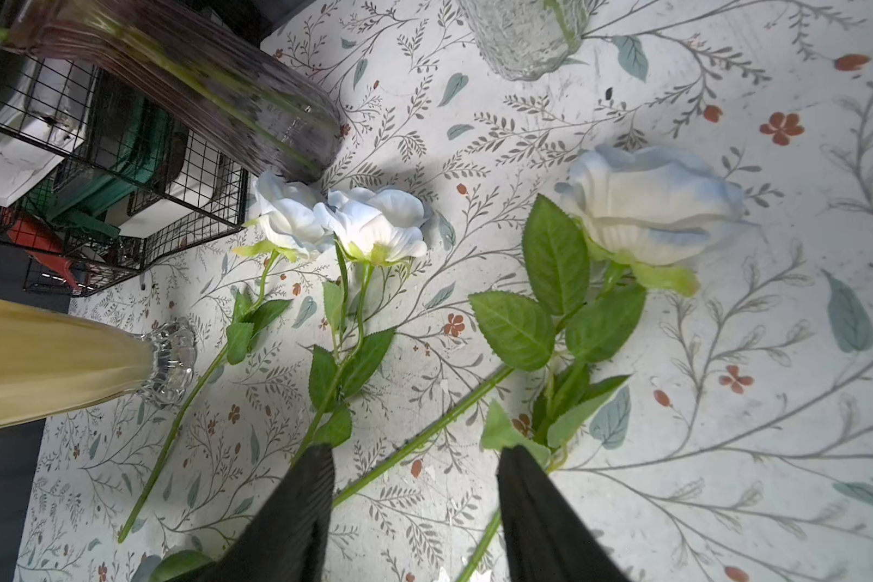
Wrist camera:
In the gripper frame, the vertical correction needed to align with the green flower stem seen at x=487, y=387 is 9.0 centimeters down.
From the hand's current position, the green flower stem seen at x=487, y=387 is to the right.
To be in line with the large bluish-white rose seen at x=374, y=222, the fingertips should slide 3.2 centimeters to the left.
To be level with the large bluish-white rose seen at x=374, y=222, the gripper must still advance 17.3 centimeters.
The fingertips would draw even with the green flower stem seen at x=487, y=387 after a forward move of 11.4 centimeters.
